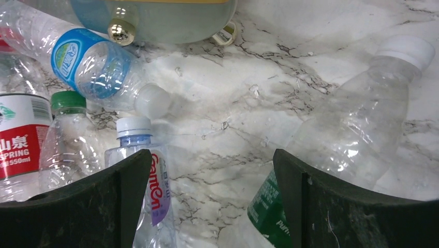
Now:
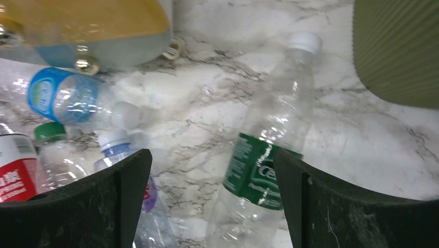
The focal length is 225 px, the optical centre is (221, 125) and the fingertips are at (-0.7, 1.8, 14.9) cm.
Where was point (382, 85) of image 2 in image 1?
out of view
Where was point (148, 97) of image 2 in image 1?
[184, 85]
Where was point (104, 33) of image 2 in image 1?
out of view
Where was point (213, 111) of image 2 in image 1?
[258, 119]
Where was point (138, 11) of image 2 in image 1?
out of view
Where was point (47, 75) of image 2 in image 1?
[77, 37]
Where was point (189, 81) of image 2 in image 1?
[236, 76]
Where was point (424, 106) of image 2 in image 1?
out of view
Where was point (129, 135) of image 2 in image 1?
[153, 124]
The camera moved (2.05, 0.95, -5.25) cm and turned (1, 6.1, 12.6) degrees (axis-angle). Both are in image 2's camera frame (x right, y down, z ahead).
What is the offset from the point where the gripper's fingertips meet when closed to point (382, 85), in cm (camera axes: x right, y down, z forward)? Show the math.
Same point in image 1: out of view, so can't triangulate
Depth by eye ≈ 20.8 cm
Right of the camera ≈ 15.1 cm
Down from the camera ≈ -3.8 cm
Offset = (right, down, depth) - fingertips = (15.1, -3.8, 20.8) - (-0.7, 1.8, 14.9) = (15.8, -5.6, 5.9) cm
Would the fingertips close on that exact spot? no
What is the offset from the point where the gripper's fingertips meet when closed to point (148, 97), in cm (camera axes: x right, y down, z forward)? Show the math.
Same point in image 1: (184, 85)
Lens distortion: small
Corrected for the turn = (184, 85) rotated by (-1, -6.1, -12.6) degrees = (152, 100)
Shift in x = 152 - 148 = 4 px, too small to triangulate
Depth by eye ≈ 28.7 cm
Right of the camera = (x - centre x) · depth / focal length = (148 - 221) · 28.7 / 225 = -9.3 cm
Down from the camera = (y - centre y) · depth / focal length = (97 - 125) · 28.7 / 225 = -3.6 cm
Offset = (right, down, depth) - fingertips = (-9.3, -3.6, 28.7) - (-0.7, 1.8, 14.9) = (-8.6, -5.4, 13.8) cm
Would the fingertips close on that exact spot? no
